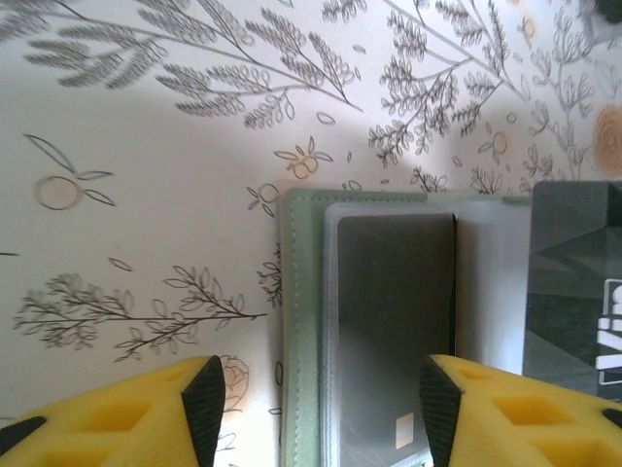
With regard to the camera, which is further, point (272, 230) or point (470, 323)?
point (470, 323)

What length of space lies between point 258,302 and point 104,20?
8.2 cm

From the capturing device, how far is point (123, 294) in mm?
95

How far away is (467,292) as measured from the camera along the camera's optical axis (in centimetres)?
13.8

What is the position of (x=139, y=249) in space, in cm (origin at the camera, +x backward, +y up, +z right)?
(-9.6, -0.4, -4.5)

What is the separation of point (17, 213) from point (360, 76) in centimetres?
10.3

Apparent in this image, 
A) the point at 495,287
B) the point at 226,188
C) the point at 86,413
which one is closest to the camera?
the point at 86,413

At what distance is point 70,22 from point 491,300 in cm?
14.8

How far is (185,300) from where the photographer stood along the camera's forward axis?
0.10 metres

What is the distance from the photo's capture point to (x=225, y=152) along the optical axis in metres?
0.10

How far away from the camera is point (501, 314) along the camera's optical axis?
13.4 cm

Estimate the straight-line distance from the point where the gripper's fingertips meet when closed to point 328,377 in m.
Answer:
0.02

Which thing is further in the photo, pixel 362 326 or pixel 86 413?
pixel 362 326

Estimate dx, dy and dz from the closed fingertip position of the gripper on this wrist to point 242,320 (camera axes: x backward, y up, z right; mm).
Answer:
(-17, 9, -23)

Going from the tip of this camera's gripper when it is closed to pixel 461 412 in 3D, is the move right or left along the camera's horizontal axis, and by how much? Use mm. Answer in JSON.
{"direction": "right", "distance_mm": 25}

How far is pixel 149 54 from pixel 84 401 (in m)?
0.08

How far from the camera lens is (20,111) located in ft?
0.27

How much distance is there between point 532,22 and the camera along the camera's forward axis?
0.17 meters

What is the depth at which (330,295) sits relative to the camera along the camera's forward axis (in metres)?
0.11

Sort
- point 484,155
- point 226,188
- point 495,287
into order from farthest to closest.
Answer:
point 484,155, point 495,287, point 226,188

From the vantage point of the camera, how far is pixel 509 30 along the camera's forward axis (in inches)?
6.33

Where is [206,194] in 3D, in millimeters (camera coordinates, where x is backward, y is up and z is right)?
(-103, 11, -29)

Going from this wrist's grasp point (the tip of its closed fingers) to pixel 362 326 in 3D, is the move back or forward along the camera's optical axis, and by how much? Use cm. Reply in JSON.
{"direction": "forward", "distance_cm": 2.4}

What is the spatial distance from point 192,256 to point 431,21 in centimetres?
12.0

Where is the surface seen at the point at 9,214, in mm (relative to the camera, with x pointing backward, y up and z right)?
(-83, 4, -67)

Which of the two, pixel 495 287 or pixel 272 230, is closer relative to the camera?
pixel 272 230

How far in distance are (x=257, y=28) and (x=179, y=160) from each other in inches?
1.75
